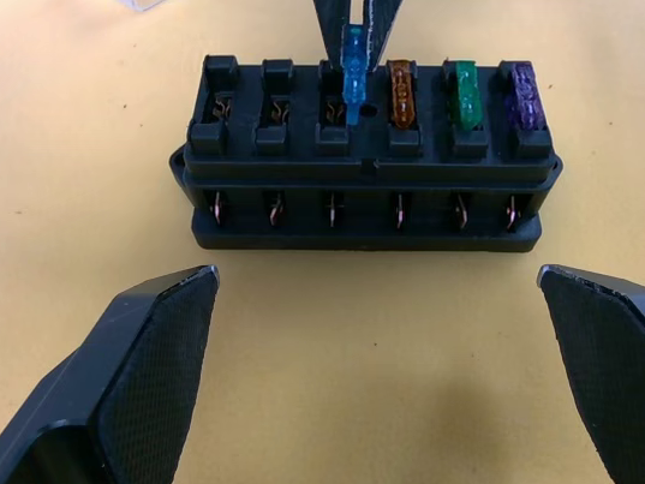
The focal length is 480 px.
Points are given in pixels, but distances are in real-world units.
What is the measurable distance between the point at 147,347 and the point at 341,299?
64mm

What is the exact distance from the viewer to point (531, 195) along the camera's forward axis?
4.60 inches

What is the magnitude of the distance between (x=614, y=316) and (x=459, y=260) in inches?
2.26

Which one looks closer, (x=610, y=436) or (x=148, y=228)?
(x=610, y=436)

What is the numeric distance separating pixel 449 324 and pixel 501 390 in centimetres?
2.0

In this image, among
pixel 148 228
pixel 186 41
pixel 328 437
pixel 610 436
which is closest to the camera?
pixel 610 436

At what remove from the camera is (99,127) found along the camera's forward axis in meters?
0.160

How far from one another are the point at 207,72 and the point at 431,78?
6.0cm

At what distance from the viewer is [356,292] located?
0.125 metres

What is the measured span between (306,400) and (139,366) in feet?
0.174

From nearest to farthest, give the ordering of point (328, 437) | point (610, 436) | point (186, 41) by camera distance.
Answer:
point (610, 436) < point (328, 437) < point (186, 41)

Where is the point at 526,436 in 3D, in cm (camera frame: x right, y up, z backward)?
(4.5, -4.3, -10.3)

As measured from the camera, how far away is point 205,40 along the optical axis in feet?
0.594

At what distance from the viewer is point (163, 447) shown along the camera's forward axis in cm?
7.4

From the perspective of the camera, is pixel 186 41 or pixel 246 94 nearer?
pixel 246 94

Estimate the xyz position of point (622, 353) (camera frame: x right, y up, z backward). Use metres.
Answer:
(0.046, -0.017, -0.071)

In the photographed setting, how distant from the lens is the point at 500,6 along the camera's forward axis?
0.185m

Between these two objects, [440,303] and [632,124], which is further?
[632,124]

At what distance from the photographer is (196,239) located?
0.131 meters

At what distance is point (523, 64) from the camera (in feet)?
0.387

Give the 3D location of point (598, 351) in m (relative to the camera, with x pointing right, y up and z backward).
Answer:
(0.047, -0.019, -0.078)

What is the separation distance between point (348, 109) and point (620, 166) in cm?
9.1

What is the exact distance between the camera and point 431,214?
12.4cm
